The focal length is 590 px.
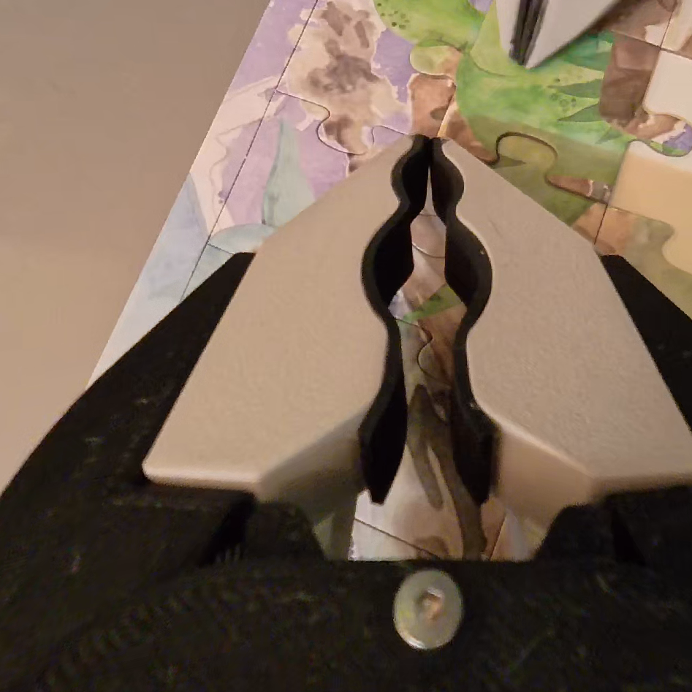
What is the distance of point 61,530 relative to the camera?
7.1cm

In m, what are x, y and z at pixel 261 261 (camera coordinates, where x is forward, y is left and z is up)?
(0.098, 0.013, 0.015)

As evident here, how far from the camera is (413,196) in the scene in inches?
4.33

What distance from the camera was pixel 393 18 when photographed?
0.147 m

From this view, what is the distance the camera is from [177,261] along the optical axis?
162 mm

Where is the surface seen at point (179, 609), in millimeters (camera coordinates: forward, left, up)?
(60, 13, -21)

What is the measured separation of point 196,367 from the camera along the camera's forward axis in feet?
0.275

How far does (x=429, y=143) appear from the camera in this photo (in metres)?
0.127

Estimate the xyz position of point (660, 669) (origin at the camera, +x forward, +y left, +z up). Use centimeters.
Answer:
(5.1, -2.6, -2.5)

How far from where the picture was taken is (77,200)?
16.8 centimetres

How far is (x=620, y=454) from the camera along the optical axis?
0.067 meters

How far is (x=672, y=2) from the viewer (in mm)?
128
